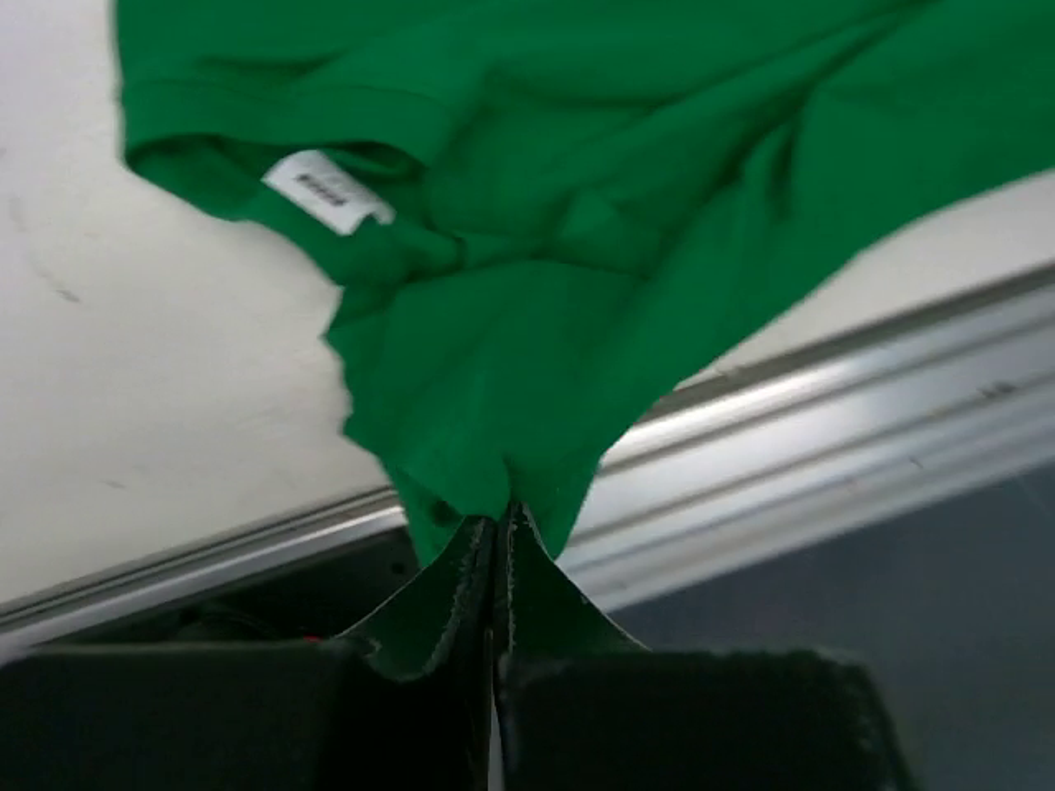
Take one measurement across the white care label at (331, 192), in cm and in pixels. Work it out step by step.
Real size ≈ 1.9 cm
Opposite edges: (315, 216), (345, 173)
Size in pixels = √((345 - 315)² + (216 - 173)²) = 52 px
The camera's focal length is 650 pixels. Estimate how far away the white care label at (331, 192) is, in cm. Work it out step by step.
Depth = focal length × real size / size in pixels = 650 × 1.9 / 52 = 23.8 cm
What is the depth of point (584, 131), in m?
0.246
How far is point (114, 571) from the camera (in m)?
0.286
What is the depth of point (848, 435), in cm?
31.0
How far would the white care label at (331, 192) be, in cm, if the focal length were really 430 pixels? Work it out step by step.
Depth = focal length × real size / size in pixels = 430 × 1.9 / 52 = 15.7 cm
